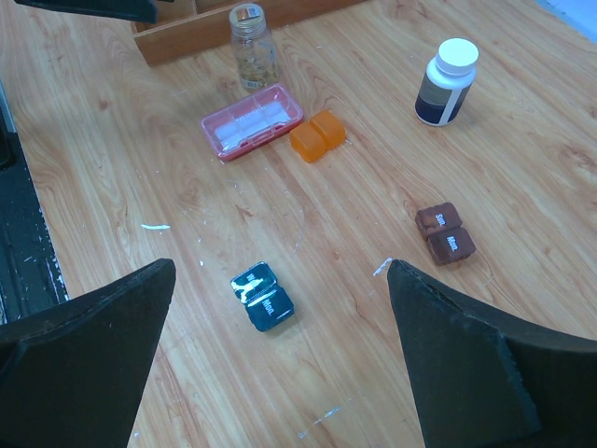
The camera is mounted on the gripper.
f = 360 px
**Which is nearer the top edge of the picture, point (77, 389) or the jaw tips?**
the jaw tips

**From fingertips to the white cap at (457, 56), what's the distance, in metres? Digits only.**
0.327

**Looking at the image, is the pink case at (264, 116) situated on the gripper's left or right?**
left

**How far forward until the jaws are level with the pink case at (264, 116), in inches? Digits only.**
12.0

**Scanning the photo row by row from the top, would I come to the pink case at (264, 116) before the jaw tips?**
yes

